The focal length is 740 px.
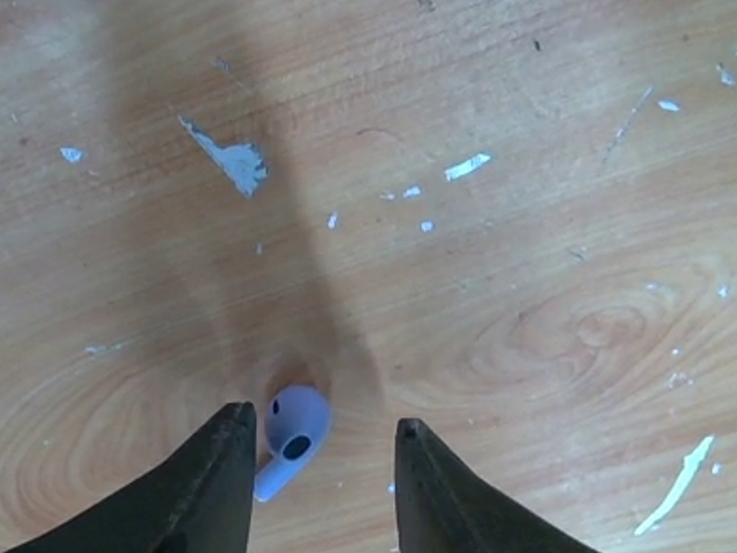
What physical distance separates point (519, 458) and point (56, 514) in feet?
0.357

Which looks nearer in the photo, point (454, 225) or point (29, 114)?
point (29, 114)

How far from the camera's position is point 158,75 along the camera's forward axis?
0.405 ft

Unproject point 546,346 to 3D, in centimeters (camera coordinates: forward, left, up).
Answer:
(16.2, -3.8, -1.5)

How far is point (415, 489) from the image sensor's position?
98 mm

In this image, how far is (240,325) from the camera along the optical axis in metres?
0.147

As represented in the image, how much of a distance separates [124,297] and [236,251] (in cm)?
2.4

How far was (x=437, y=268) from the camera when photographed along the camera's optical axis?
0.149 meters

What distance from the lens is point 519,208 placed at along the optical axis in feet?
0.477

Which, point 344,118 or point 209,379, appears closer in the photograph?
point 344,118

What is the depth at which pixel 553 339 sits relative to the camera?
161mm

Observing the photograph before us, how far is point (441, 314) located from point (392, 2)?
61mm

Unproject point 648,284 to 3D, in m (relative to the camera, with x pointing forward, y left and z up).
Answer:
(0.158, -0.058, -0.002)

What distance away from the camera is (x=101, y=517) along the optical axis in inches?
3.36

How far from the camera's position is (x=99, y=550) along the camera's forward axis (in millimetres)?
74

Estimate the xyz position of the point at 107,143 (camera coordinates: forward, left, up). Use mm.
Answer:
(127, 45, 23)

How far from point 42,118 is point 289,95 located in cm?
4.2

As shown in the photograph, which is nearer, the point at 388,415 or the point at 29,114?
the point at 29,114

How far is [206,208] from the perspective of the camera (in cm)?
13.5

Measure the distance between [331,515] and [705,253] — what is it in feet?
0.333

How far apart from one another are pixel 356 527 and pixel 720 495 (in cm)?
9.6
